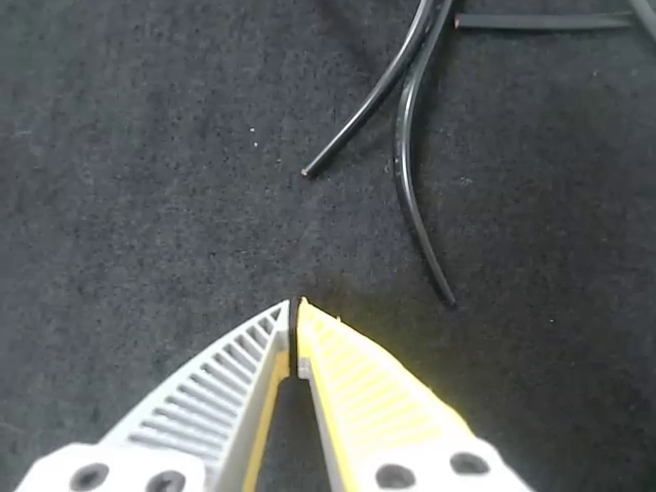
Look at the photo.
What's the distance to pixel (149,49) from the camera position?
140 millimetres.
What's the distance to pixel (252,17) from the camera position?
142 millimetres.
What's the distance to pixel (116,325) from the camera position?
133 millimetres.
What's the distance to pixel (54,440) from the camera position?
129 millimetres.
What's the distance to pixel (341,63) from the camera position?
141 millimetres.
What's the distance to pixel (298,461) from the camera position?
131 millimetres.
